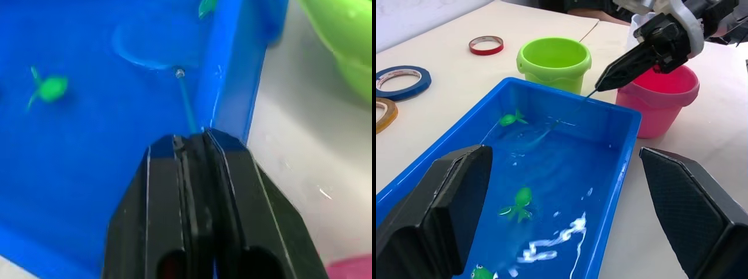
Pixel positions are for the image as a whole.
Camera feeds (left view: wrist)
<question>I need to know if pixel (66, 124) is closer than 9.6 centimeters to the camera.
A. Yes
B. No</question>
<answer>B</answer>
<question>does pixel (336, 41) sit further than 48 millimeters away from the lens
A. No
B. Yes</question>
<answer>B</answer>
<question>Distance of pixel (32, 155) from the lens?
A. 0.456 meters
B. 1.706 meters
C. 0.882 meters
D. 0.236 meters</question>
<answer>D</answer>
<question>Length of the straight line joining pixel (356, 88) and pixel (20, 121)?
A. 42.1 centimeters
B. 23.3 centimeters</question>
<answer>B</answer>
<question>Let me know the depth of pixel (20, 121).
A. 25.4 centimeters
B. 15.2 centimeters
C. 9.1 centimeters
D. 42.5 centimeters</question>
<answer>A</answer>
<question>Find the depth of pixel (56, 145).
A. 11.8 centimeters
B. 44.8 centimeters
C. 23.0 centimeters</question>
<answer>C</answer>
